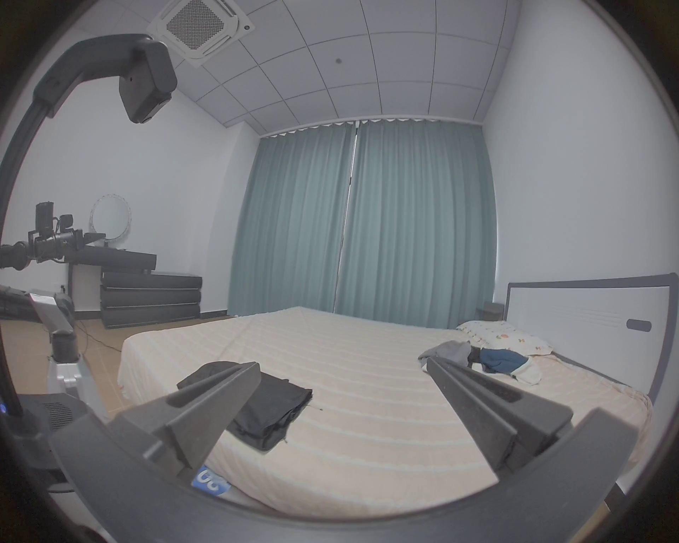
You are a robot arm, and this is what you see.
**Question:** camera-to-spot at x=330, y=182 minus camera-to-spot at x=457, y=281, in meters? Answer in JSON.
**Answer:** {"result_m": 0.43}

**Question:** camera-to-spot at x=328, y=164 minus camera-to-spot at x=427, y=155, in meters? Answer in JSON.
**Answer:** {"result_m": 0.33}

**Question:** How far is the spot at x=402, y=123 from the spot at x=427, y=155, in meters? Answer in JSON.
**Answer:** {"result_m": 0.61}

